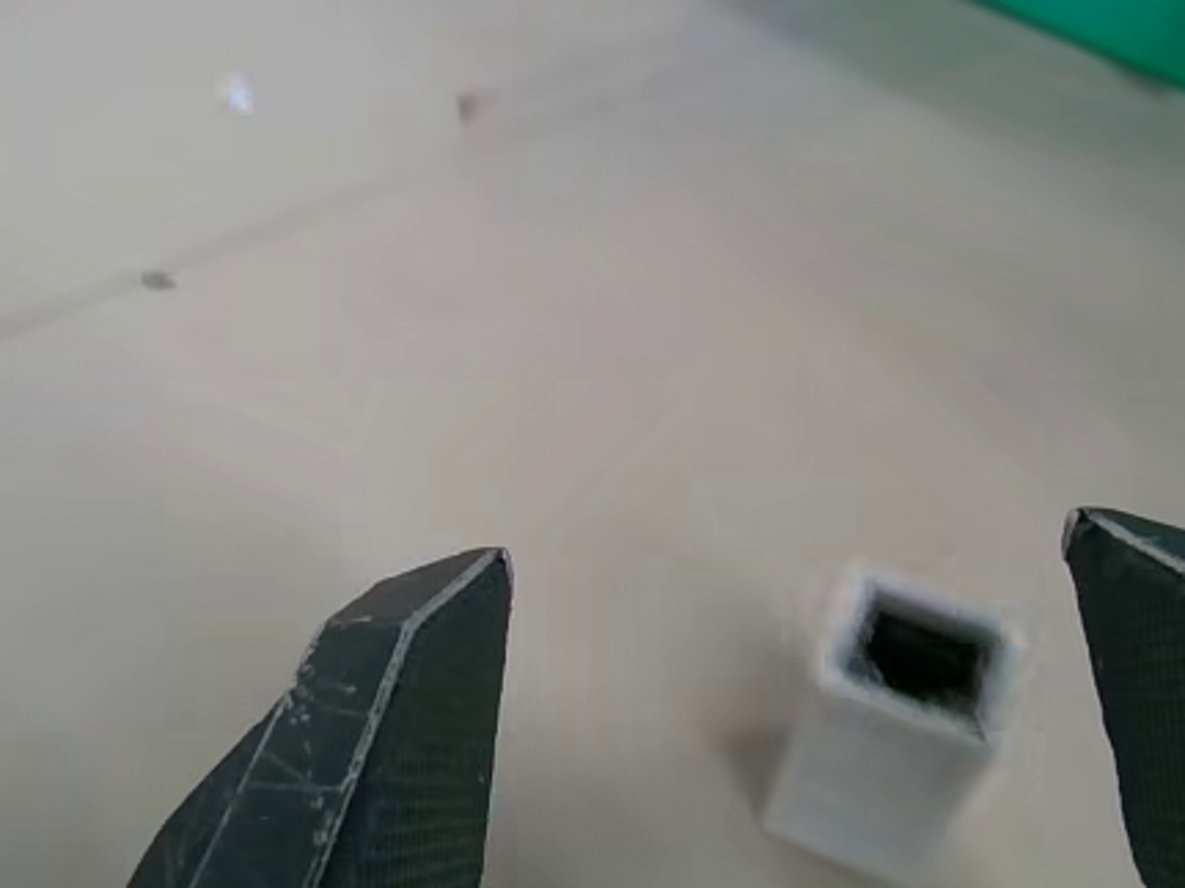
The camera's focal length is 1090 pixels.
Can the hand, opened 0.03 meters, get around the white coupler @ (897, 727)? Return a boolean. true
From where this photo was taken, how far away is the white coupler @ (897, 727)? I'd estimate 10.7 centimeters.
